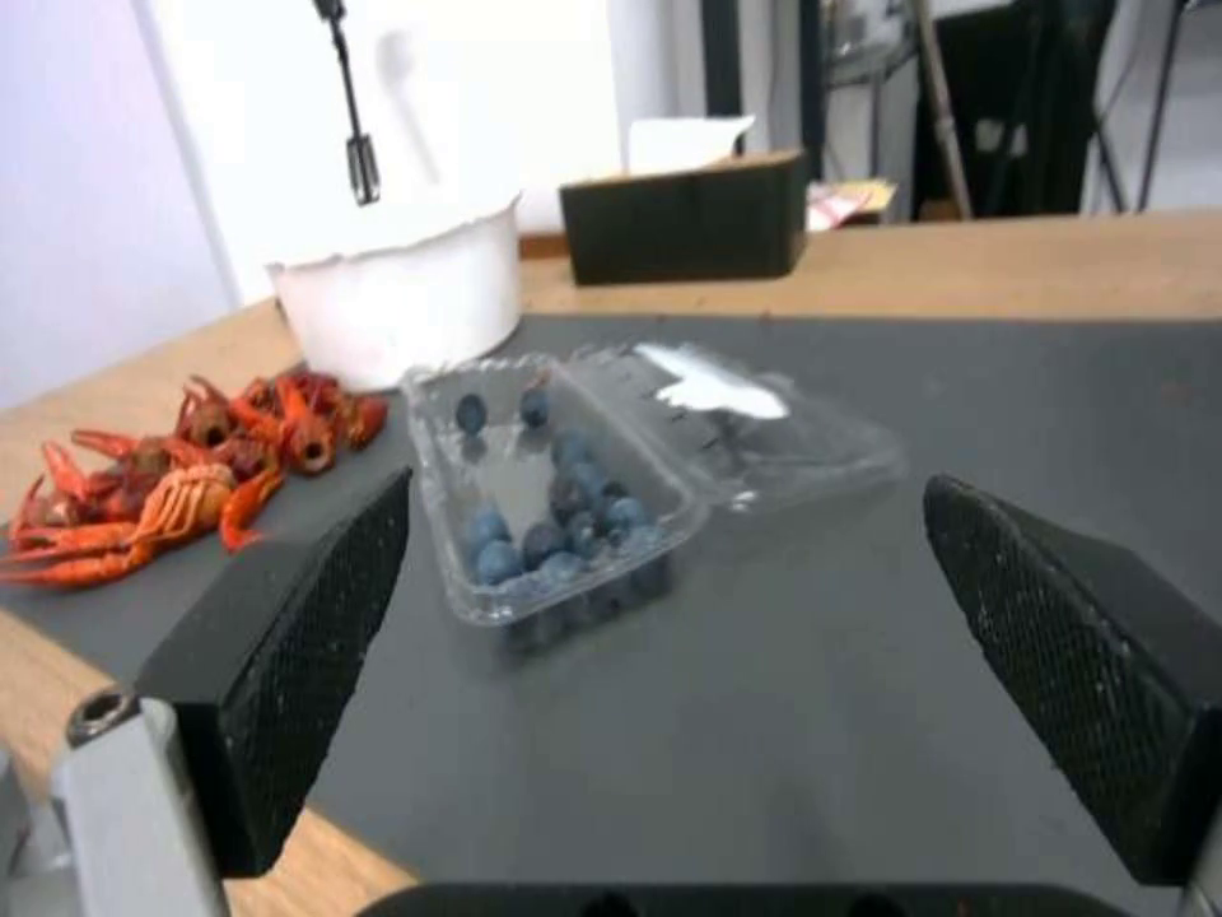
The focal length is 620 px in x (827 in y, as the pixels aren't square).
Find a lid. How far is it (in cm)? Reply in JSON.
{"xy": [758, 443], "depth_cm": 30.5}
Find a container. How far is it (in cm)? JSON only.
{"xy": [698, 434], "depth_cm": 30.9}
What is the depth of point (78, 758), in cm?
6.3
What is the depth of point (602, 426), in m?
0.33
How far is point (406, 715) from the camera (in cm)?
23.6
